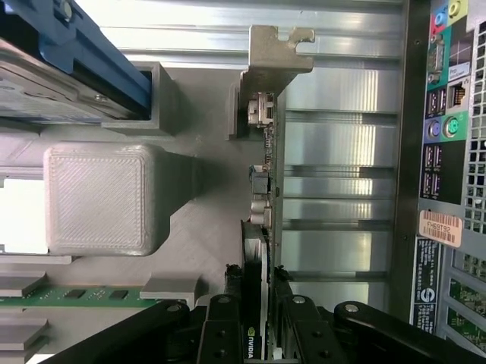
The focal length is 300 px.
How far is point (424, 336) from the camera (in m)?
0.084
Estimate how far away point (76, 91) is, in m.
0.111
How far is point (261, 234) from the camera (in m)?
0.142
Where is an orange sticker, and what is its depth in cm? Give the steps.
Position in the image: (440, 228)
Edge pixels: (438, 241), (443, 214)
Span in the image = sqrt((443 - 438)^2 + (241 - 214)^2) = 27 px
True span: about 1.7 cm
Depth = focal length * true span / span in the image = 300 * 1.7 / 27 = 18.9 cm
